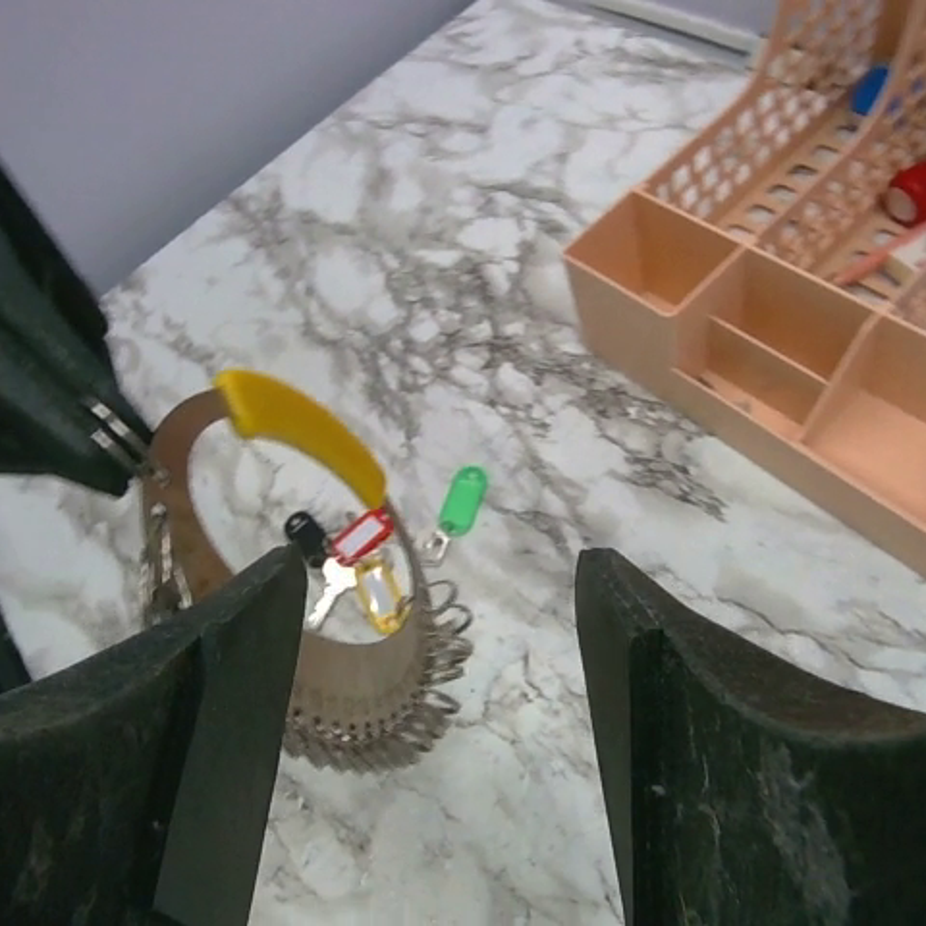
With 10cm more along my pointing direction, would I still be short of the green-tagged key at (x=467, y=483)?
a: Yes
b: No
-> a
Given the gripper's current pointing direction, how far ahead of the fingertips is the red-tagged key at (x=352, y=539)?
a: 12.6cm
b: 19.1cm
-> b
Does the red-tagged key at (x=352, y=539) lie left or right of the jaws?
a: left
b: right
-> a
Compute the lateral displacement of the green-tagged key at (x=467, y=483) from the center of the fingertips. (Unit: centimeters)
-> Right by 0.6cm
